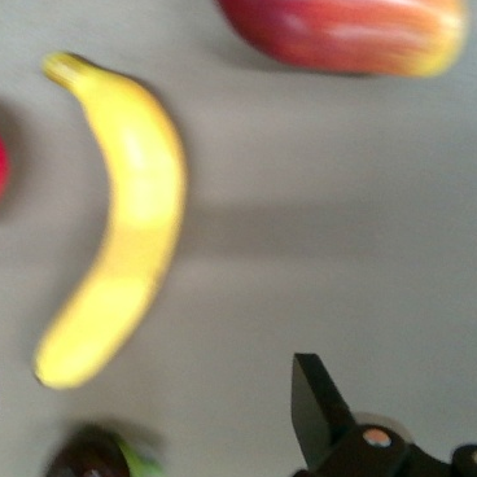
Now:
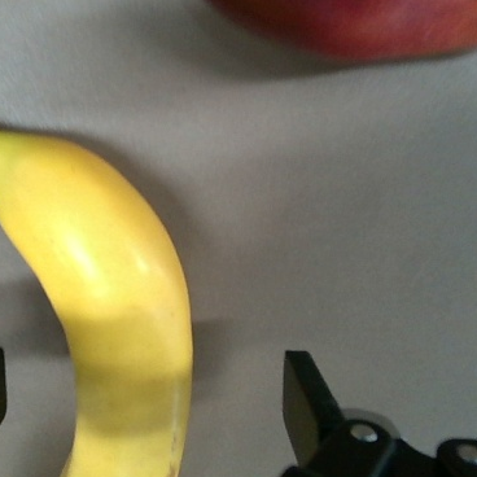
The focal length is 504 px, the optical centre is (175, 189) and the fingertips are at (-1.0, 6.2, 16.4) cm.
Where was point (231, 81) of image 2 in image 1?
[231, 66]
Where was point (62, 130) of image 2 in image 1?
[131, 74]
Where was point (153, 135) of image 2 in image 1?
[182, 88]
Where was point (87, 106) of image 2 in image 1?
[147, 64]
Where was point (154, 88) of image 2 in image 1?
[187, 61]
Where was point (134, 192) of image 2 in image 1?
[168, 118]
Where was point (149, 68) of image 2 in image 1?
[186, 49]
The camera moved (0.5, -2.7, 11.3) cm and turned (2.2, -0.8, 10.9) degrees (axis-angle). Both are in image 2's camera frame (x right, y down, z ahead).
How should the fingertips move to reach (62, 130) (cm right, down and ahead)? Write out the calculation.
In image 1: (131, 74)
Lens distortion: small
With the camera's turn undone = (131, 74) rotated by (-2.2, 0.8, -10.9) degrees = (119, 104)
Disparity in x = 119 − 62 = 57 px
Pixels from centre = 119 − 175 = -56 px
Depth = (focal length × move right − pixels from centre × move ahead) / disparity = (504 × 0.5 − (-56) × 11.3) / 57 = (252 − (-632.8)) / 57 = 884.8 / 57 = 15.5 cm
Right of the camera = (x − centre x) × depth / focal length = (62 − 175) × 15.5 / 504 = -3.5 cm
Down from the camera = (y − centre y) × depth / focal length = (130 − 189) × 15.5 / 504 = -1.8 cm
Offset = (right, down, depth) − fingertips = (-3.5, -1.8, 15.5) − (-1.0, 6.2, 16.4) = (-2.5, -8.0, -0.9) cm
Between the fingers? no
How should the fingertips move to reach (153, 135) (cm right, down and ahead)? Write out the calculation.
In image 1: (182, 88)
Lens distortion: small
With the camera's turn undone = (182, 88) rotated by (-2.2, 0.8, -10.9) degrees = (172, 108)
Disparity in y = 108 − 135 = -27 px
Pixels from centre = 108 − 189 = -81 px
Depth = (focal length × move down − pixels from centre × move ahead) / disparity = (504 × (-2.7) − (-81) × 11.3) / (-27) = (-1360.8 − (-915.3)) / (-27) = -445.5 / (-27) = 16.5 cm
Right of the camera = (x − centre x) × depth / focal length = (153 − 175) × 16.5 / 504 = -0.7 cm
Down from the camera = (y − centre y) × depth / focal length = (135 − 189) × 16.5 / 504 = -1.8 cm
Offset = (right, down, depth) − fingertips = (-0.7, -1.8, 16.5) − (-1.0, 6.2, 16.4) = (0.3, -8.0, 0.1) cm
Between the fingers? no
